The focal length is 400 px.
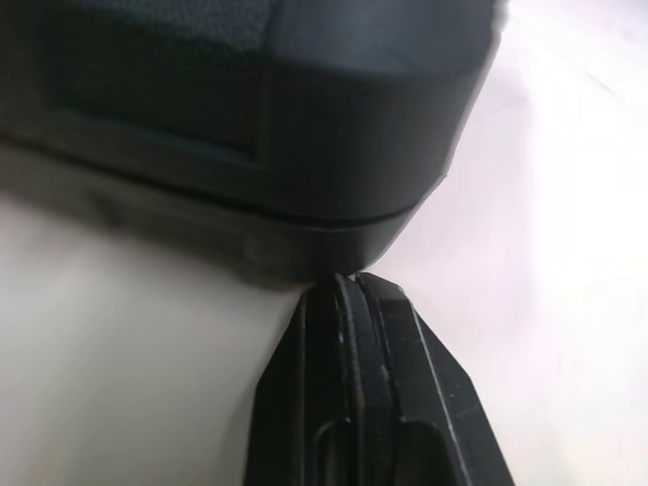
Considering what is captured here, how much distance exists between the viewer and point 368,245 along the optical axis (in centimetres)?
7.9

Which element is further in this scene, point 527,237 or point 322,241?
point 527,237

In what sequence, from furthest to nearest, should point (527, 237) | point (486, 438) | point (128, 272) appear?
point (527, 237) > point (128, 272) > point (486, 438)

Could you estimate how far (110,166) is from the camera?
0.219 ft

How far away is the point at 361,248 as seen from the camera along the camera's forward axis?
0.079 meters

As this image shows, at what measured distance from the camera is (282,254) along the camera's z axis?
7.8 cm

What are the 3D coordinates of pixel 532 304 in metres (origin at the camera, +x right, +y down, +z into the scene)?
(0.056, 0.016, 0.104)

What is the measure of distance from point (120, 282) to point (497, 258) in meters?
0.097

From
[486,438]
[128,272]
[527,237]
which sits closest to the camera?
[486,438]

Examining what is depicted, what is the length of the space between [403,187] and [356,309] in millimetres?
23

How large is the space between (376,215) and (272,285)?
0.033 m

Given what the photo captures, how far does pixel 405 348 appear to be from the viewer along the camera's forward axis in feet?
0.209

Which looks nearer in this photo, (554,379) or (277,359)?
(277,359)

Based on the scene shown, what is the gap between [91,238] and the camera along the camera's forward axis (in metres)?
0.093

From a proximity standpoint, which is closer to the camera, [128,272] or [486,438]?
[486,438]

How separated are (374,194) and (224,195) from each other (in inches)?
1.00

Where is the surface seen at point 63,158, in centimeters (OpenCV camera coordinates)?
(-4.6, -1.5, 7.0)

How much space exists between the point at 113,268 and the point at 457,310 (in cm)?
8.3

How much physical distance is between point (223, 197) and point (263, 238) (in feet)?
0.040

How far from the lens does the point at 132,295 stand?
0.288 ft

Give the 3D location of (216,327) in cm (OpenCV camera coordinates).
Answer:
(-2.4, 1.8, 8.7)

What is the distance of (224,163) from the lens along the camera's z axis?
62 millimetres

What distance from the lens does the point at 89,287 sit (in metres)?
0.087
